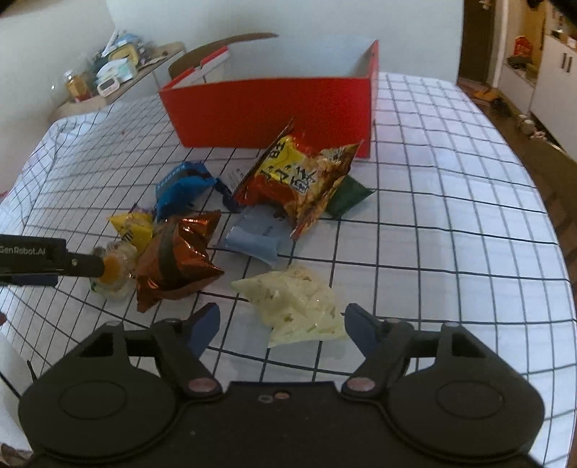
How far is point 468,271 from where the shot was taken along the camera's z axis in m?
0.21

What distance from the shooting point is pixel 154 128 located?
466 mm

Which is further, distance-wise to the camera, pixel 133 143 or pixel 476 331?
pixel 133 143

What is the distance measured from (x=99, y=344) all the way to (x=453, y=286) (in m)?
0.25

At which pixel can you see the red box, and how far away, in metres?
[273,108], 0.279 metres

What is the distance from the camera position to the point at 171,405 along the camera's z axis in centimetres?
4.7

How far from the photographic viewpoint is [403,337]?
0.258 ft

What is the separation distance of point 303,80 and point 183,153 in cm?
22.8

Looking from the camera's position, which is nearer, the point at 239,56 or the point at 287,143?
the point at 287,143

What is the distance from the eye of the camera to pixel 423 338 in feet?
0.26

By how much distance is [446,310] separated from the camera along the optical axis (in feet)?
0.63

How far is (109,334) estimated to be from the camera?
74 millimetres

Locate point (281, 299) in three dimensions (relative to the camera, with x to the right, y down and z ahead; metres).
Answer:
(-0.001, 0.035, 0.169)

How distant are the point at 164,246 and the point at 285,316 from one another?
0.391ft

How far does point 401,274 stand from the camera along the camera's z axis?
0.22 metres

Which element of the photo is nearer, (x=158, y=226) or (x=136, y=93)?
(x=158, y=226)

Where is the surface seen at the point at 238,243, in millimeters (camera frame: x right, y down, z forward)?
(-40, -1, 236)

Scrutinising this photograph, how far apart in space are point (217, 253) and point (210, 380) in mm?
210
